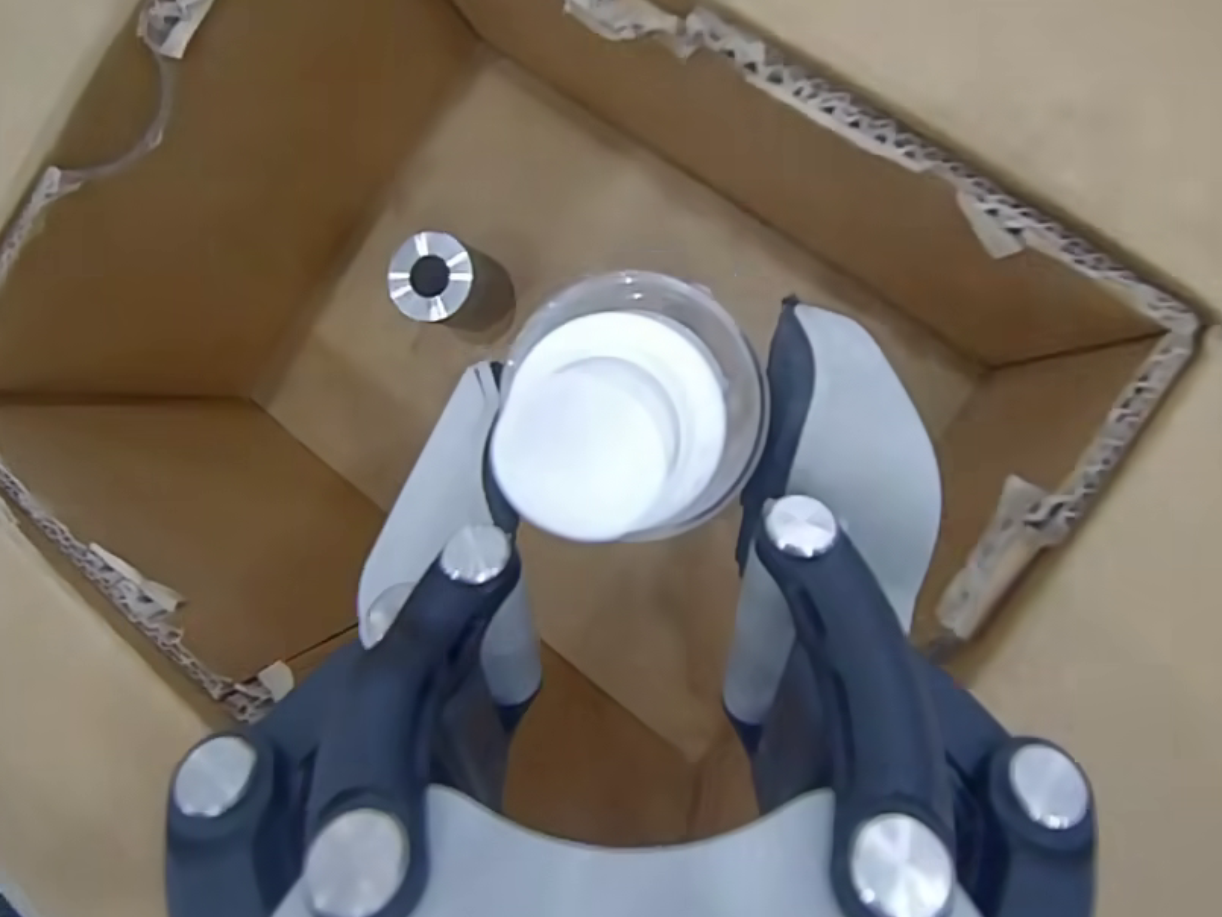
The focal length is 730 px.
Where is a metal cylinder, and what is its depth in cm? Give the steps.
Pixel: (439, 283)
Edges: (444, 322), (460, 241)
Apparent span = √((460 − 444)² + (322 − 241)²) = 83 px
Physical span ≈ 3.4 cm
Depth = focal length × physical span ÷ apparent span = 730 × 3.4 ÷ 83 = 29.9 cm
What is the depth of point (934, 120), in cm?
16.7
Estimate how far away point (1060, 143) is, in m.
0.16
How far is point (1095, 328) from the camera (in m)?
0.19
